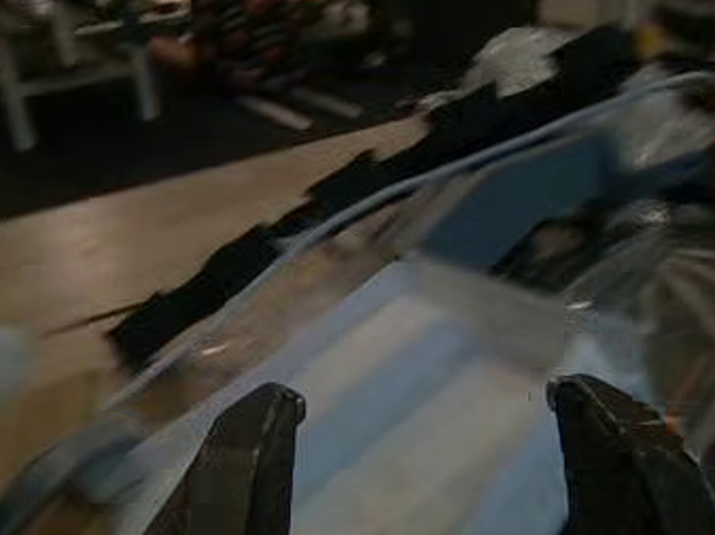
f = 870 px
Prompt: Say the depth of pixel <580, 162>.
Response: 33.7 cm.

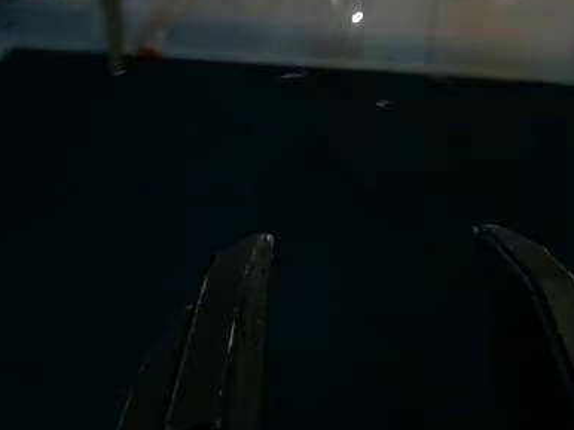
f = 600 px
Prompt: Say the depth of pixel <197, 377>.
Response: 7.4 cm.

